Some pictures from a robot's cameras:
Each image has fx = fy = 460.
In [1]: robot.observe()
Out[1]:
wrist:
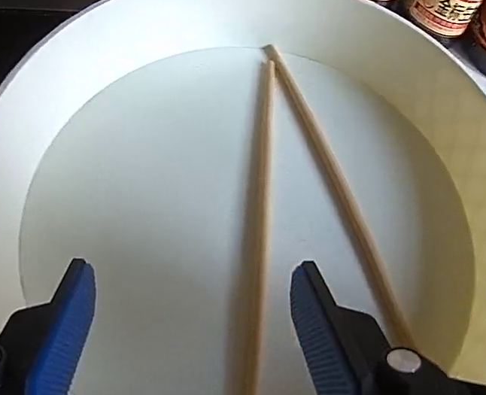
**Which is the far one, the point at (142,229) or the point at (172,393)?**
The point at (142,229)

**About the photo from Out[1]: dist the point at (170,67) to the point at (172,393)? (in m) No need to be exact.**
~0.20 m

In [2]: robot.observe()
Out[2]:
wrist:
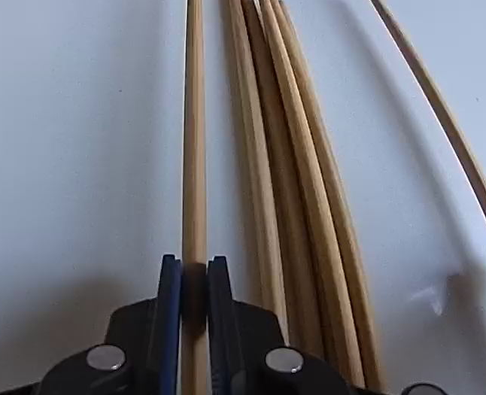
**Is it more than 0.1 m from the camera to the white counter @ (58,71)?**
Yes

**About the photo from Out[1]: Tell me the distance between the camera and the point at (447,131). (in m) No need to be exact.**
~0.28 m

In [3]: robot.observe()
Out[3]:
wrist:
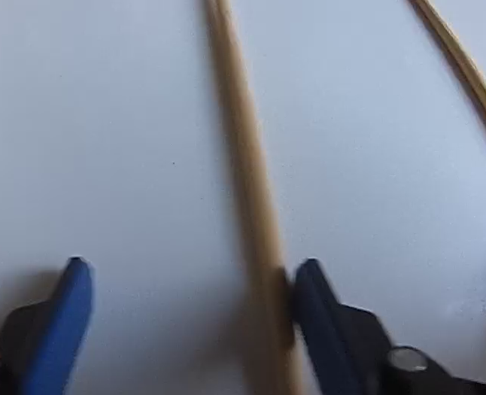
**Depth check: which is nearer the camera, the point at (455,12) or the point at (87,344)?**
The point at (87,344)

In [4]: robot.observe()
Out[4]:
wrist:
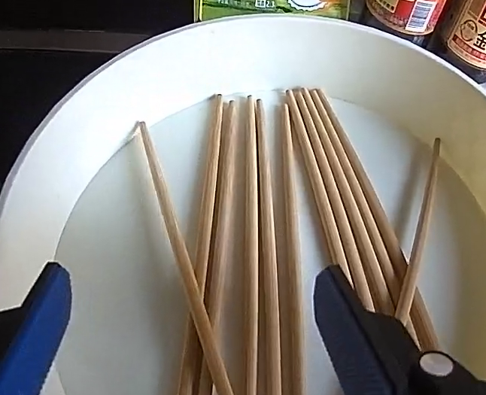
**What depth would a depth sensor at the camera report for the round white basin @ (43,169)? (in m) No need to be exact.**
~0.21 m

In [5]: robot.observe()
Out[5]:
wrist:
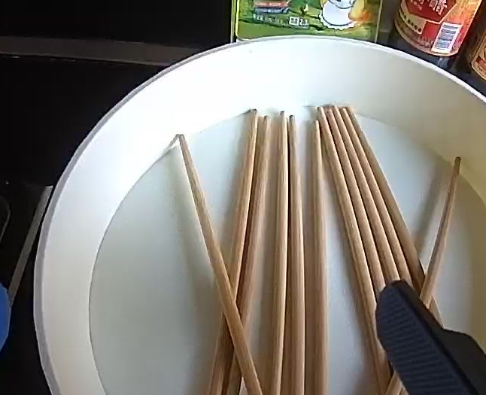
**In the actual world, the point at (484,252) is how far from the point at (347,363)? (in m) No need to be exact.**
~0.12 m

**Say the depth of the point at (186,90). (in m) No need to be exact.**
~0.27 m

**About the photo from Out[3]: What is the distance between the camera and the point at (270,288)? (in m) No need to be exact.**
~0.13 m

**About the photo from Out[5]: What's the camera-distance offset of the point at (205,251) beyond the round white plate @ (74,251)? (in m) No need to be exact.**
~0.04 m

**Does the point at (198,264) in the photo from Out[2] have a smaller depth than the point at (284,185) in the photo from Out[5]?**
Yes

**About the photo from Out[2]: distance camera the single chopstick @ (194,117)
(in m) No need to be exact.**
~0.15 m

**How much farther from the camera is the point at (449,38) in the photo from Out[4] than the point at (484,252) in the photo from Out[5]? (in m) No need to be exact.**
0.07 m

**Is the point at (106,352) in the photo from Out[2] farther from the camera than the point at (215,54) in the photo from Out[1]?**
No

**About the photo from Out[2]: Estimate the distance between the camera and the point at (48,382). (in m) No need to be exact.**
~0.07 m

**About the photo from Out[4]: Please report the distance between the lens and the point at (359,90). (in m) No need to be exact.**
~0.29 m

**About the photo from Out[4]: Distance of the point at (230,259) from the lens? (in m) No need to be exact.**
~0.24 m

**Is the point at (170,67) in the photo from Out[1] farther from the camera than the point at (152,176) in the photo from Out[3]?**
Yes

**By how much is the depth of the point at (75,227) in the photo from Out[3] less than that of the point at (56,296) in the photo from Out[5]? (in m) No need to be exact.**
0.07 m

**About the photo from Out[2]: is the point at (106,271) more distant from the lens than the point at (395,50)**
No

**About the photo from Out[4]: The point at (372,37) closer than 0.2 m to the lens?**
No

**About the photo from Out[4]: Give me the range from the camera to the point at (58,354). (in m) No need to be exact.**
~0.21 m

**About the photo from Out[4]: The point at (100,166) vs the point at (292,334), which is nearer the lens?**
The point at (292,334)

